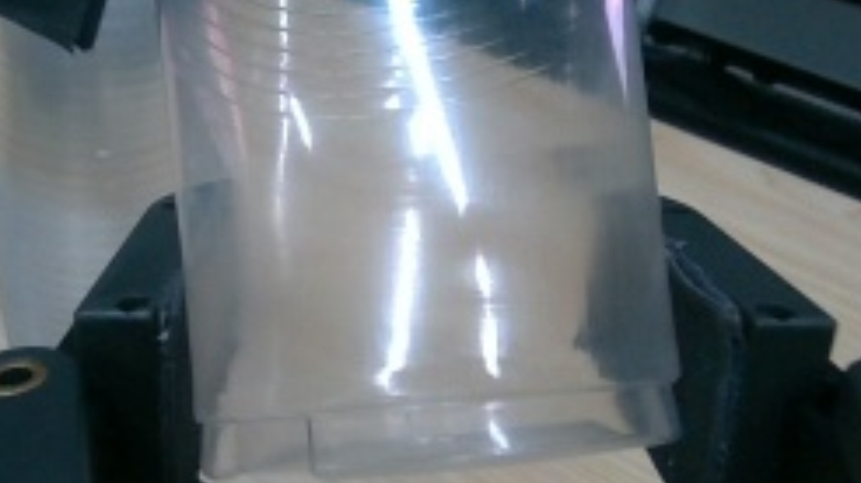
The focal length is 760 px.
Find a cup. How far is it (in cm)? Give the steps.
Pixel: (404, 141)
Edges: (179, 142), (641, 90)
Apparent size = sqrt((641 - 179)^2 + (142 - 90)^2) = 465 px
Real size: about 4.7 cm
Distance from the camera = focal length * real size / apparent size = 760 * 4.7 / 465 = 7.7 cm
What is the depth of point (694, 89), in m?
1.94
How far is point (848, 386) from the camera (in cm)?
6.7
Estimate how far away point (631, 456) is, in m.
0.28
